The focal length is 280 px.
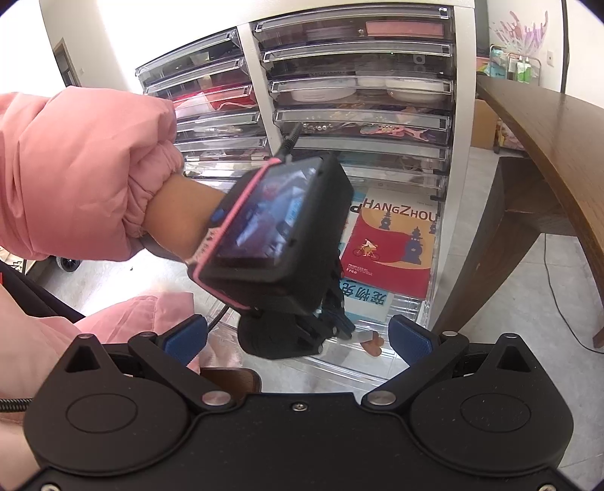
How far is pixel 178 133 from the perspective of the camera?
459 millimetres

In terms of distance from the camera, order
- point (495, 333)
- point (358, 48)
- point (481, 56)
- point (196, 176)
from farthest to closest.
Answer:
1. point (481, 56)
2. point (495, 333)
3. point (196, 176)
4. point (358, 48)

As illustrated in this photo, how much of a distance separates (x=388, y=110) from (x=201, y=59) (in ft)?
0.904

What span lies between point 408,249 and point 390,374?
6.48 inches

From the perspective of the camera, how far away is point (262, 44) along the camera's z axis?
283 mm

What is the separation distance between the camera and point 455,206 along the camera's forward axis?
1.109ft

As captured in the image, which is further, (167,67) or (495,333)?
(495,333)

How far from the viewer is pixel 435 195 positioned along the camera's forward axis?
0.353m

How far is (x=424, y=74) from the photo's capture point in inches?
9.66

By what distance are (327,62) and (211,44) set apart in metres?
0.161

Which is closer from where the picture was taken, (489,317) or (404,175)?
(404,175)

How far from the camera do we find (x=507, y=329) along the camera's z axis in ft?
2.342

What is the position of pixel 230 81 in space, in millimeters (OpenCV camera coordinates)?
(-98, -241, 349)

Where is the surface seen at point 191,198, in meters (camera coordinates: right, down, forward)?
(-0.073, -0.034, 0.183)

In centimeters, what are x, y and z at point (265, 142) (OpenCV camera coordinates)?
(-4.8, -15.8, 39.9)

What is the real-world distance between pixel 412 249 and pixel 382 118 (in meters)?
0.171

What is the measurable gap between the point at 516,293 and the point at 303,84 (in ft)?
3.257

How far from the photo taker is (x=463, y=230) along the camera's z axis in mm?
1059

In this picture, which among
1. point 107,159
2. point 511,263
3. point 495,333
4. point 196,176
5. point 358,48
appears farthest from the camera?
point 495,333

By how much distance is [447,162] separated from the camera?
1.002 feet

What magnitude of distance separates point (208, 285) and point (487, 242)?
417 mm

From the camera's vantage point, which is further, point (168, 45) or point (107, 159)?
point (168, 45)

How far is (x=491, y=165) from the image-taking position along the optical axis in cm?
132.3
